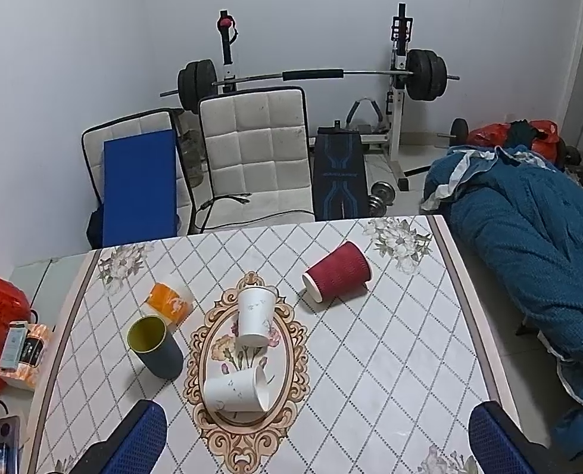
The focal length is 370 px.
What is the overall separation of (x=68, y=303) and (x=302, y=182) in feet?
3.29

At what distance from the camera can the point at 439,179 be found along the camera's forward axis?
1.76 meters

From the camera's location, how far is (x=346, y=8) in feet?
6.29

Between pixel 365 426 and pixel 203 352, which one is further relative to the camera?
pixel 203 352

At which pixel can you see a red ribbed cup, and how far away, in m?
(337, 272), 0.652 m

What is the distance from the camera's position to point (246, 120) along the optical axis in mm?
1345

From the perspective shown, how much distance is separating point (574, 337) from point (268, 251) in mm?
999

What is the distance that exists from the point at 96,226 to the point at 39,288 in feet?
1.90

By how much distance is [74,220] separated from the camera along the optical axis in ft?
4.11

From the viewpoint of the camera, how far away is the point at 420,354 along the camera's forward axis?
58.3cm

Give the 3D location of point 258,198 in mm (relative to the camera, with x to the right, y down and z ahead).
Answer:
(-134, -155, 1475)

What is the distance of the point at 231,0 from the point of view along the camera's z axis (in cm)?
185.0

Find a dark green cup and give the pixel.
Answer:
[154,346]

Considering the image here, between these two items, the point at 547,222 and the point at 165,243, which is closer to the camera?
the point at 165,243

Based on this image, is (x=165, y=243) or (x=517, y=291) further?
(x=517, y=291)

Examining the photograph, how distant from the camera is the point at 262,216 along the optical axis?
54.78 inches

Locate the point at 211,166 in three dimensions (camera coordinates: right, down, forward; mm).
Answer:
(-317, -288, 1431)

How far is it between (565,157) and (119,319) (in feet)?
9.54

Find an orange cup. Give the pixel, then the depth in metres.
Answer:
(169, 304), 0.641 metres

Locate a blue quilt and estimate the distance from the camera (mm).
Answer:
[576, 281], 1038 mm

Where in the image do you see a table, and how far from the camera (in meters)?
(349, 460), 0.458 meters

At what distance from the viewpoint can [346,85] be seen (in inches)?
89.75
